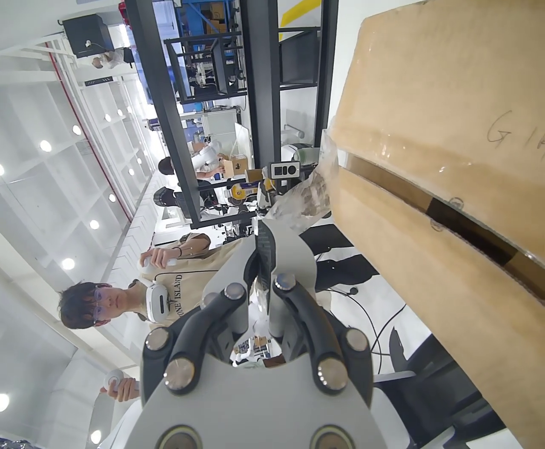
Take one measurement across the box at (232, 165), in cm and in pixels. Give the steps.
Actual span ≈ 20.4 cm
Edge pixels: (224, 167), (247, 164)
Apparent span = √((247 - 224)² + (167 - 164)²) = 23 px
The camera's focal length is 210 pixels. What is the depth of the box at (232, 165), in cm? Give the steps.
Distance from the camera = focal length × actual span / apparent span = 210 × 20.4 / 23 = 186.3 cm
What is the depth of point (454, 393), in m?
0.618
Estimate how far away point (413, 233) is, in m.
0.168
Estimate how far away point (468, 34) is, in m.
0.106
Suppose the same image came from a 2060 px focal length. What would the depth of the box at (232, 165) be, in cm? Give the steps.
Distance from the camera = focal length × actual span / apparent span = 2060 × 20.4 / 23 = 1827.1 cm
